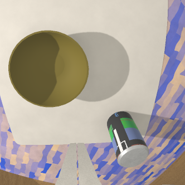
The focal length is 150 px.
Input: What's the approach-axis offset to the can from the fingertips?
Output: Roughly 4.4 inches.
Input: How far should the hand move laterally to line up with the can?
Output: Approximately 3.9 inches right.
